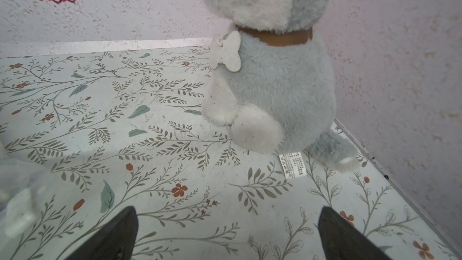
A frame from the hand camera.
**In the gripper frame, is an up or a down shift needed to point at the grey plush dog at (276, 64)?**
It's up.

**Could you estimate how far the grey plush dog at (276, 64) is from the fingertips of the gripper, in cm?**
Distance is 12.3 centimetres.

